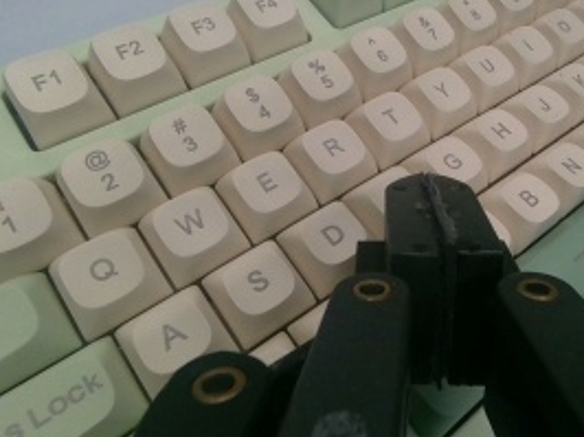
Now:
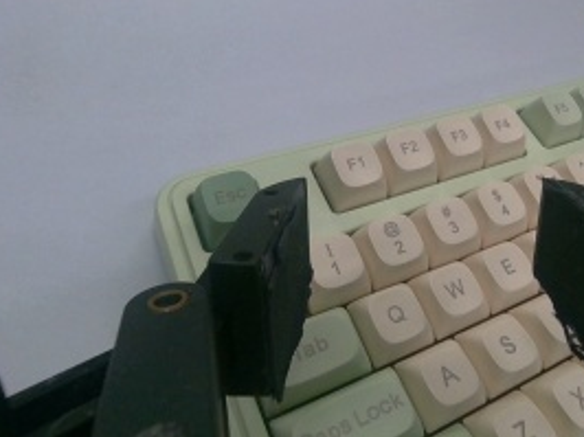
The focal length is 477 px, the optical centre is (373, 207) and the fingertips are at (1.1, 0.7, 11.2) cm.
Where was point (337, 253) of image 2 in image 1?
[11, 205]
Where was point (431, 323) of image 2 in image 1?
[163, 271]
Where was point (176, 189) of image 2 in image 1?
out of view
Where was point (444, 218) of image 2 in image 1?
[177, 135]
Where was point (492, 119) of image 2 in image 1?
[252, 0]
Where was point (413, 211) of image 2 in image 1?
[140, 132]
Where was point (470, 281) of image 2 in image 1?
[212, 209]
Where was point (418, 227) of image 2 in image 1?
[141, 151]
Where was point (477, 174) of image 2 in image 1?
[242, 72]
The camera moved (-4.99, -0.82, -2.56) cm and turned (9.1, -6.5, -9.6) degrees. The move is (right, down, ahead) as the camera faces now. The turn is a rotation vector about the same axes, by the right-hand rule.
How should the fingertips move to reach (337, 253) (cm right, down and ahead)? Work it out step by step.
Match in image 1: (11, 205)
Lens distortion: small
Corrected for the turn = (11, 205) rotated by (-9.1, 6.5, 9.6) degrees = (88, 226)
Disparity in x = 88 - 337 = -249 px
Pixels from centre = 88 - 373 = -285 px
Depth = (focal length * move right - pixels from centre * move ahead) / disparity = (477 * (-4.99) - (-285) * (-2.56)) / (-249) = (-2380.23 - 729.6) / (-249) = -3109.83 / (-249) = 12.5 cm
Right of the camera = (x - centre x) * depth / focal length = (337 - 373) * 12.5 / 477 = -0.9 cm
Down from the camera = (y - centre y) * depth / focal length = (253 - 207) * 12.5 / 477 = 1.2 cm
From the fingertips = (right, down, depth) - fingertips = (-0.9, 1.2, 12.5) - (1.1, 0.7, 11.2) = (-2.0, 0.5, 1.3) cm
Would the fingertips close on that exact spot? maybe
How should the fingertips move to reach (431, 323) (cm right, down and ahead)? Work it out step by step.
Match in image 1: (163, 271)
Lens distortion: small
Corrected for the turn = (163, 271) rotated by (-9.1, 6.5, 9.6) degrees = (206, 314)
Disparity in x = 206 - 431 = -225 px
Pixels from centre = 206 - 373 = -167 px
Depth = (focal length * move right - pixels from centre * move ahead) / disparity = (477 * (-4.99) - (-167) * (-2.56)) / (-225) = (-2380.23 - 427.52) / (-225) = -2807.75 / (-225) = 12.5 cm
Right of the camera = (x - centre x) * depth / focal length = (431 - 373) * 12.5 / 477 = 1.5 cm
Down from the camera = (y - centre y) * depth / focal length = (323 - 207) * 12.5 / 477 = 3.0 cm
From the fingertips = (right, down, depth) - fingertips = (1.5, 3.0, 12.5) - (1.1, 0.7, 11.2) = (0.4, 2.3, 1.3) cm
Would the fingertips close on that exact spot? no
